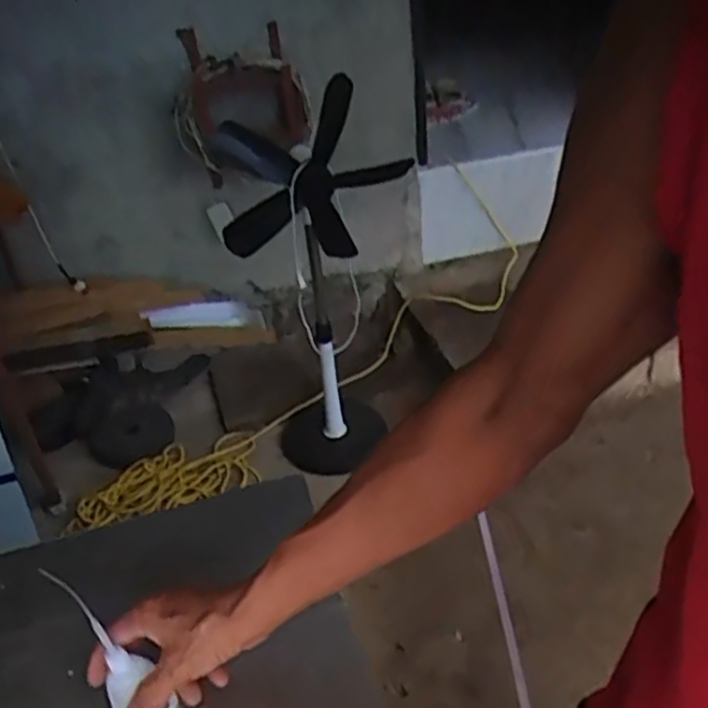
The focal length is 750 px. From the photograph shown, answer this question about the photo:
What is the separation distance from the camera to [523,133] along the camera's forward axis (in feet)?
8.592

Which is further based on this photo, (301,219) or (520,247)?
(520,247)

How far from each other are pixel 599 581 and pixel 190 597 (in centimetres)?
132.1

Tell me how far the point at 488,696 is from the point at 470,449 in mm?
1091

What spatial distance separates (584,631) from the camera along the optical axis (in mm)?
1490

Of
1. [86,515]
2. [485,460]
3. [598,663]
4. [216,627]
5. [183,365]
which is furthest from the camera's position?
[183,365]

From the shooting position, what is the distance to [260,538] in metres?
0.810

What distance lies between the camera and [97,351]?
67.69 inches

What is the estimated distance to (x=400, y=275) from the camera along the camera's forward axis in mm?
2240

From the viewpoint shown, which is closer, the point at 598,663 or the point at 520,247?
the point at 598,663

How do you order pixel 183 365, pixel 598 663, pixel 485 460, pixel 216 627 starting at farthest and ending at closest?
pixel 183 365, pixel 598 663, pixel 216 627, pixel 485 460

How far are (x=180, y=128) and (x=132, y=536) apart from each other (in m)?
1.130

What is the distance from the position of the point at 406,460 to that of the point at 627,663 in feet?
0.573

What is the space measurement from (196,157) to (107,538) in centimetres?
112.9

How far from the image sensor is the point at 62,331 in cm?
176.4

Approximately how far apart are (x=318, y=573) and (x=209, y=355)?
1667 mm

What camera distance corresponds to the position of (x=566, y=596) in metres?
1.632

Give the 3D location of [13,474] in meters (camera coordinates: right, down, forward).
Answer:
(-0.741, 0.263, 1.635)

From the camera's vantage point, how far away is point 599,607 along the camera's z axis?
59.28 inches

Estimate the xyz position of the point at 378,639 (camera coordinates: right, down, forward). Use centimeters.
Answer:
(4.7, 53.7, 141.3)

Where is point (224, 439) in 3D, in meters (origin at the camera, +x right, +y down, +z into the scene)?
(-0.339, 0.224, 1.964)

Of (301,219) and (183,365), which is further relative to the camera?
(183,365)

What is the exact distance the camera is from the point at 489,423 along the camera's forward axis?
18.25 inches
